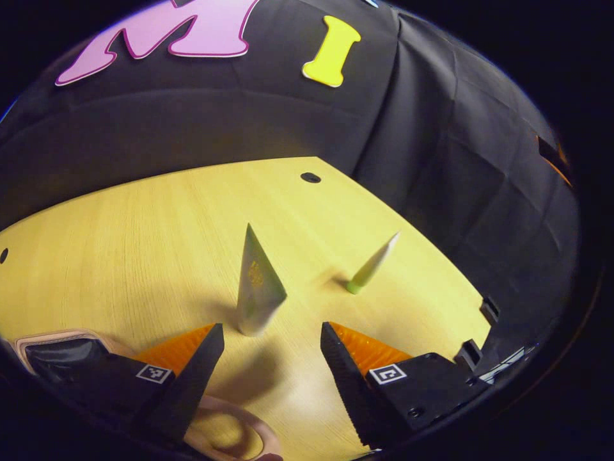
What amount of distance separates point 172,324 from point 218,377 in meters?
0.088

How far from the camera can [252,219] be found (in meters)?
0.342

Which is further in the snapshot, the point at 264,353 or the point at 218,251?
the point at 218,251

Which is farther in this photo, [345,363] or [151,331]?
[151,331]

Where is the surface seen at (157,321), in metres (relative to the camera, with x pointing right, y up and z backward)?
(-0.169, -0.123, -0.168)

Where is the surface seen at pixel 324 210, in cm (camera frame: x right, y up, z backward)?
(3.9, 4.8, -44.6)

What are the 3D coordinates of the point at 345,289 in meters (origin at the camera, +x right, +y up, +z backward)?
(0.061, -0.102, -0.300)

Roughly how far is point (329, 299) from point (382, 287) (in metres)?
0.120

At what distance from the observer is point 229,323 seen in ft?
0.665

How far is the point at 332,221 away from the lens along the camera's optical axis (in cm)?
42.8

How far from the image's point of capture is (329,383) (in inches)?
7.04

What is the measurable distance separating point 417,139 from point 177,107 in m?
0.820

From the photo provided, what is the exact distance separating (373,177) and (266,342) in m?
0.840

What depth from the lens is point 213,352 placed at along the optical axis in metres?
0.108

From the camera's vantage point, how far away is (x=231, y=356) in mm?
173

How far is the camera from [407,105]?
59.8 centimetres

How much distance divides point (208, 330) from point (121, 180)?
0.425 m

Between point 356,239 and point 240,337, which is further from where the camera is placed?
point 356,239

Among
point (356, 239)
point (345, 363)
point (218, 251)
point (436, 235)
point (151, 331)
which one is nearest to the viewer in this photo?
point (345, 363)

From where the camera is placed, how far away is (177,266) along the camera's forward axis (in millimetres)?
230

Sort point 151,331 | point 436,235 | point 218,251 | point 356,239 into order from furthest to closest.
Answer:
point 436,235 → point 356,239 → point 218,251 → point 151,331

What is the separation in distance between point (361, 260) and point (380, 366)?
0.958ft

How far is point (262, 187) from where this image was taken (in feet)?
1.406
